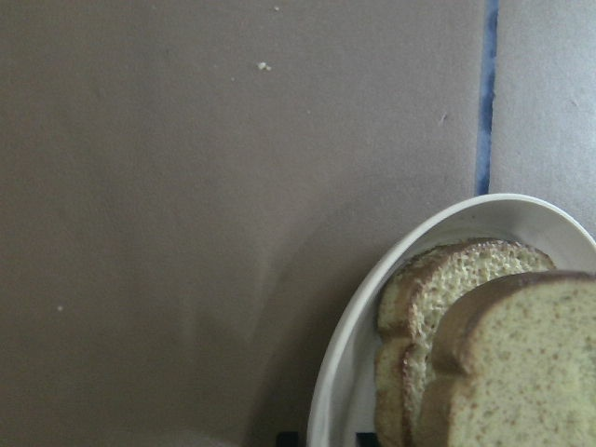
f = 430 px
**How far does the camera sit from the spot at 351,103?**
Approximately 18.2 cm.

**From where this photo was taken, how far away is the spot at 351,312?**
Approximately 16.3 cm.

**Is the gap between the camera and the spot at 474,52 smaller than 30 cm? (yes/no)**
Yes.

**What's the camera's distance to the spot at 487,120?**
Approximately 22.0 cm.

**Guess how far the spot at 538,270 is from the lens.**
Approximately 19.6 cm.

**Give me the depth of the spot at 570,172.**
Approximately 25.4 cm.

**What distance separates the spot at 68,312 from the camera?**
Approximately 13.3 cm.

